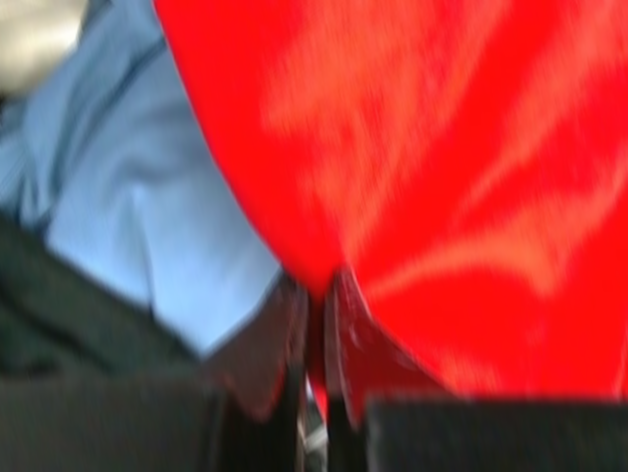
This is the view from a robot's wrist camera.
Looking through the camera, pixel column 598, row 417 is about 3 centimeters away.
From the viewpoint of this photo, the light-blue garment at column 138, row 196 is 22 centimeters away.
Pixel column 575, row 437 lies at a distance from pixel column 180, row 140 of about 21 centimeters.
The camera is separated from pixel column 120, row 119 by 22 centimeters.
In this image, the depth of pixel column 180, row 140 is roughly 22 centimeters.
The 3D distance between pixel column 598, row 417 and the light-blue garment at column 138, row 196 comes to 20 centimeters.
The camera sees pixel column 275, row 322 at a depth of 10 centimeters.
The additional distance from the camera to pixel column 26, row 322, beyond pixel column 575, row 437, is 20 centimeters.
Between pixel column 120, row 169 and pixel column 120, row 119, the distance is 2 centimeters.
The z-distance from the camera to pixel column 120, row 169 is 22 centimeters.
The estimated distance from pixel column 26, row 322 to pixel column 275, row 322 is 17 centimeters.
